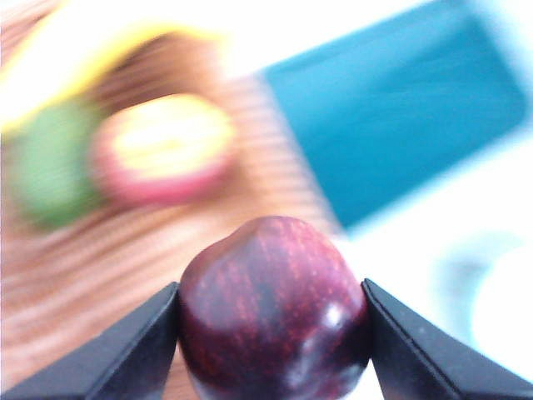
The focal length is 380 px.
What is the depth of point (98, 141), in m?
0.245
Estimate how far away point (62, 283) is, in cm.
26.4
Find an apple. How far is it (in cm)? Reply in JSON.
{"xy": [275, 322], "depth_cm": 9.7}
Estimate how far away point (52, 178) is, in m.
0.229
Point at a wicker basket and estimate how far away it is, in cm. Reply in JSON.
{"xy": [72, 278], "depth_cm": 26.6}
